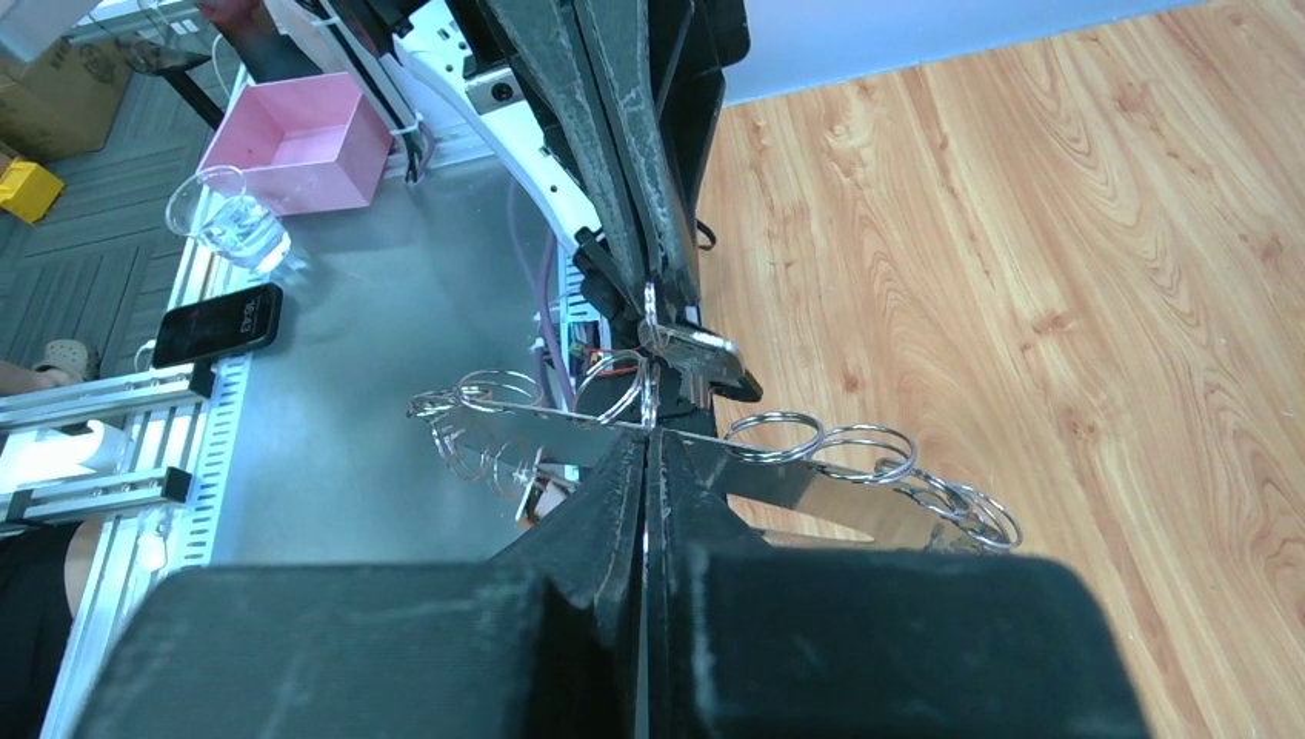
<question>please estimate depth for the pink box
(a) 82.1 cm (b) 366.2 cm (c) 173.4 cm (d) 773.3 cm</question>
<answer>(a) 82.1 cm</answer>
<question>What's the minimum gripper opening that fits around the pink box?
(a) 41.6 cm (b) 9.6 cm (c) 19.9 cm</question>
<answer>(c) 19.9 cm</answer>
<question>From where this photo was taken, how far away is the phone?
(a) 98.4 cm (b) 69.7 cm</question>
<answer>(b) 69.7 cm</answer>
